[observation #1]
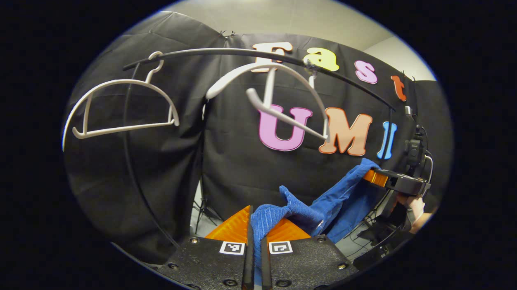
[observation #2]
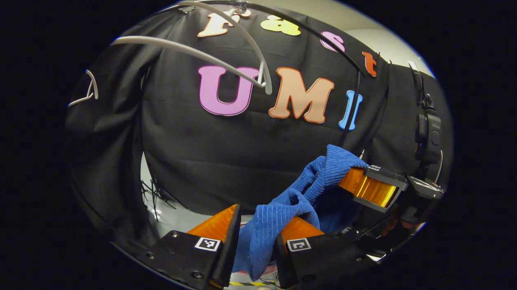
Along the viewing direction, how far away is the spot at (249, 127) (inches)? 24.7 inches
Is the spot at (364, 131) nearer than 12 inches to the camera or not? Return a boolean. False
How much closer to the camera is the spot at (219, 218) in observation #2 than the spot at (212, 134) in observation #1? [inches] 27.8 inches
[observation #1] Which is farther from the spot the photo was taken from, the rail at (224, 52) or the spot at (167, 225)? The spot at (167, 225)
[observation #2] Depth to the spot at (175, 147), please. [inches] 25.1 inches
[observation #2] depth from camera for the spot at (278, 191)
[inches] 32.6 inches
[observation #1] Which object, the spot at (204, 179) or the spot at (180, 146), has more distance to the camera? The spot at (204, 179)
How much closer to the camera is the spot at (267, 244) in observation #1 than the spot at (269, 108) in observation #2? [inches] 20.8 inches
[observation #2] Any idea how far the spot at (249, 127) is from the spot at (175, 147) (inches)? 17.5 inches
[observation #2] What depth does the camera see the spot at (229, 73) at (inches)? 20.9 inches
